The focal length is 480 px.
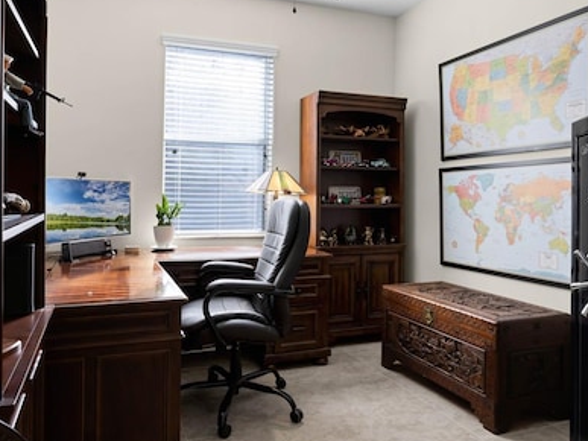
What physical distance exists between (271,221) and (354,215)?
62.2 inches

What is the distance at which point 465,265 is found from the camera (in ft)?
12.5

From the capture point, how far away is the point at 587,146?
6.77 feet

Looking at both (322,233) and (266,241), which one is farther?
(322,233)

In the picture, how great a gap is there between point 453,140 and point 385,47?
4.28 ft

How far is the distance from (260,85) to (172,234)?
1515mm

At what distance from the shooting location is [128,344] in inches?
75.8

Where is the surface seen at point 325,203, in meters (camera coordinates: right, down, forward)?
(0.27, -0.16, 4.18)

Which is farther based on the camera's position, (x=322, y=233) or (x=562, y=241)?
(x=322, y=233)

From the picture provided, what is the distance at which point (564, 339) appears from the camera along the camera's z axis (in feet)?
9.47

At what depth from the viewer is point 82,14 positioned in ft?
11.7

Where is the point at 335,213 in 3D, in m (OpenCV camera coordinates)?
(0.37, -0.07, 4.42)

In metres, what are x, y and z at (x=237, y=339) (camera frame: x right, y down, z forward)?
(-0.30, 0.63, 2.57)

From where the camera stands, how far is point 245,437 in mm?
2551

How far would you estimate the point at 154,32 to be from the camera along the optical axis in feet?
12.4

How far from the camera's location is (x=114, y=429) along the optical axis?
1.94 meters

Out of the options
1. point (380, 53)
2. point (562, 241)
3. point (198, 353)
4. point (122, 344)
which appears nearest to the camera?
point (122, 344)

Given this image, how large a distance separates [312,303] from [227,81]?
1.99 meters

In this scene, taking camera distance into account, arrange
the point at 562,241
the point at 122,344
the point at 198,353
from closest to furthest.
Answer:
the point at 122,344 → the point at 562,241 → the point at 198,353

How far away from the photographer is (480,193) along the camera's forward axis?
144 inches

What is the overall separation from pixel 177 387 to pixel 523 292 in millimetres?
2430

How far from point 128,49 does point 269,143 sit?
1.38 m

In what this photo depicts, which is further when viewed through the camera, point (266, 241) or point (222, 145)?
point (222, 145)
